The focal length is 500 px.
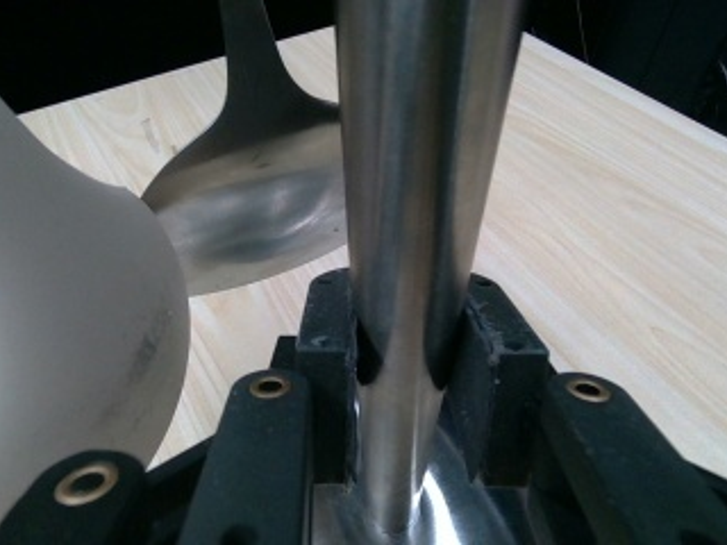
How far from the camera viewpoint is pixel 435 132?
5.2cm

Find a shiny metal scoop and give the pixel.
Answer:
[251,205]

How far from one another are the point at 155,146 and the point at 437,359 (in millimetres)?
333

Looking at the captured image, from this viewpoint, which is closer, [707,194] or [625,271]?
[625,271]

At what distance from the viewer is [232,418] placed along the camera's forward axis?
61 mm

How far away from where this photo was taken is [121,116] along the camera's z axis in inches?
14.93

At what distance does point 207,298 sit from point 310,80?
0.753ft

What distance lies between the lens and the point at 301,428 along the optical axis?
0.199ft

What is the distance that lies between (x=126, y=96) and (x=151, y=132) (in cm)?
6.5

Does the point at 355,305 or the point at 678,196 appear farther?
the point at 678,196

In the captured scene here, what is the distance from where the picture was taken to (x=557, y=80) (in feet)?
1.321

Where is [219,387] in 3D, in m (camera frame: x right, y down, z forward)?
(-0.067, 0.054, 0.229)

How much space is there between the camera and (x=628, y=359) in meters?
0.238

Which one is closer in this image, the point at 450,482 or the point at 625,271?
the point at 450,482

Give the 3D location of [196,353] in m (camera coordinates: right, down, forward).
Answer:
(-0.082, 0.040, 0.242)

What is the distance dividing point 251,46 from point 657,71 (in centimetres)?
133.6

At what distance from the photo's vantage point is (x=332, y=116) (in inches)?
3.81

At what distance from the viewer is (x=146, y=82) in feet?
1.352
